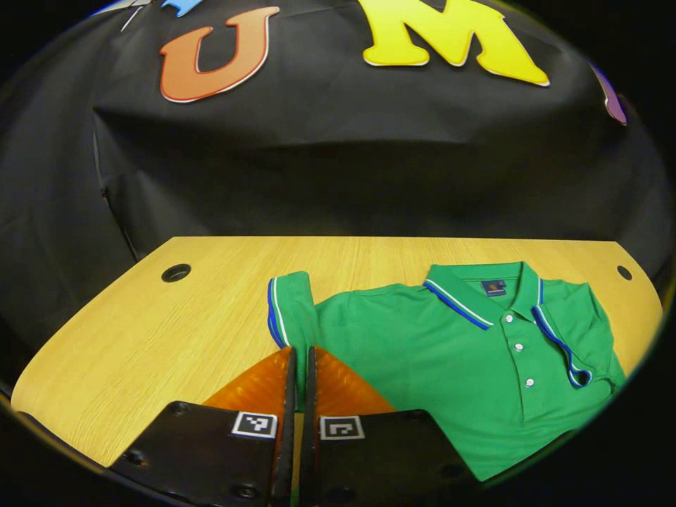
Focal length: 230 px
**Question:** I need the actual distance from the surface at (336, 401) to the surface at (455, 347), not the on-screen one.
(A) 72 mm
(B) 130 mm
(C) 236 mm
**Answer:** B

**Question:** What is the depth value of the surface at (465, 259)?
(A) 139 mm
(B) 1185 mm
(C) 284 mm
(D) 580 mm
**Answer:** C

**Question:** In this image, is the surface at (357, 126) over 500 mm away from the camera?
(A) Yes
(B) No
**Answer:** B

